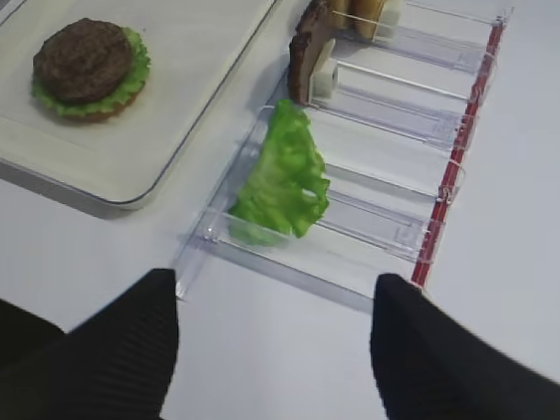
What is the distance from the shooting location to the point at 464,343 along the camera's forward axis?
0.279 feet

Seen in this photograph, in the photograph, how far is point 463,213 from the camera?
0.41 meters

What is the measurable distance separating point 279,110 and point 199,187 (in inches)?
4.40

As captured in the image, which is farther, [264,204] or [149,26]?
[149,26]

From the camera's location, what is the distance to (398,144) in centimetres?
44.2

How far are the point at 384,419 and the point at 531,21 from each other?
17.01 inches

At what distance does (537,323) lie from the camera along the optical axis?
36.1 centimetres

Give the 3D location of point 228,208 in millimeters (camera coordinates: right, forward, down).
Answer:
(-44, 414, -1)

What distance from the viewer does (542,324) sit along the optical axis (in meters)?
0.36

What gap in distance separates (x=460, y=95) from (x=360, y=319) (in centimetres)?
24.6

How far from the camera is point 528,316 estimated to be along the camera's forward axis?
36.4 cm

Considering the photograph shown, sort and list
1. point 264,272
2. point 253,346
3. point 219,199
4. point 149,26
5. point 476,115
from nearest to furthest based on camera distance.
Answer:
point 253,346 → point 264,272 → point 219,199 → point 476,115 → point 149,26

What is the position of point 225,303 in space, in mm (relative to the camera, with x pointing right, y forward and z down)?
(-42, 375, 71)

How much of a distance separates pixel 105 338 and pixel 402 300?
2.28 inches

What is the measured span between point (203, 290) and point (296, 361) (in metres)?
0.09

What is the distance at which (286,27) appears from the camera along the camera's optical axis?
20.41 inches

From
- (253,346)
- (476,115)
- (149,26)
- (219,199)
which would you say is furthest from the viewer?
(149,26)

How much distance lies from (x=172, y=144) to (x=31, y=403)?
1.310ft

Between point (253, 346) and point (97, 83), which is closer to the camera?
point (253, 346)

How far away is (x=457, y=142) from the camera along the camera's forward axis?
441 millimetres

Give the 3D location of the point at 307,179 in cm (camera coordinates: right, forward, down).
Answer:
(1.9, 34.2, -2.1)

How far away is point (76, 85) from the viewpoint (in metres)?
0.43

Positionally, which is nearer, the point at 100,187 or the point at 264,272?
the point at 264,272
